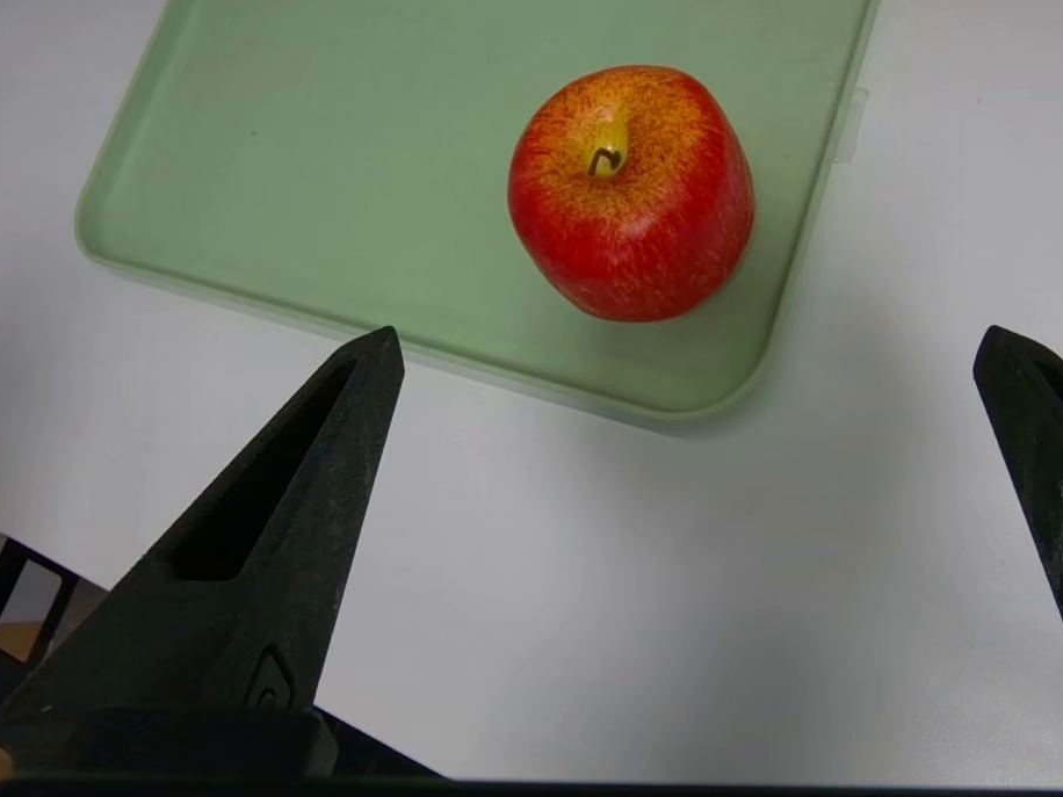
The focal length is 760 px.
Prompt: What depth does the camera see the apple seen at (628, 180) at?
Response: 21.6 centimeters

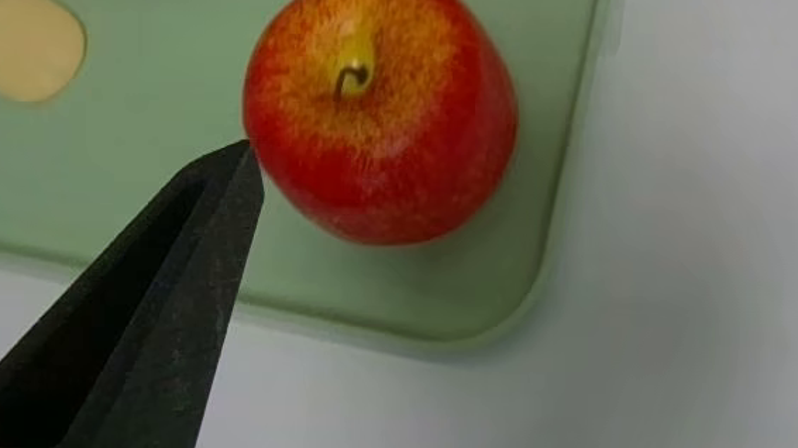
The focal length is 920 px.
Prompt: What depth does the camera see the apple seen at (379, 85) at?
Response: 24.6 centimeters

